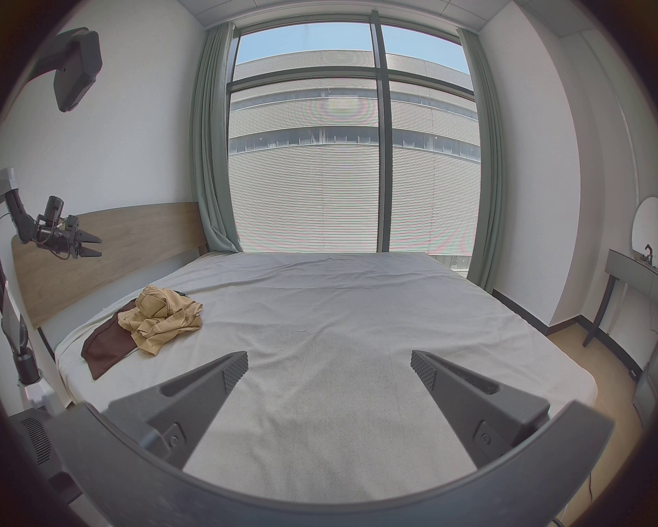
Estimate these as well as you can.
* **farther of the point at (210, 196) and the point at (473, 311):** the point at (210, 196)
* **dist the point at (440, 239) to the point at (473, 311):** 1.1 m
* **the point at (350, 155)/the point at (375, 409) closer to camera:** the point at (375, 409)
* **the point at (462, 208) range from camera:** 1.3 m
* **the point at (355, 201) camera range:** 1.5 m
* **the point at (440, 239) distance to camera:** 1.4 m
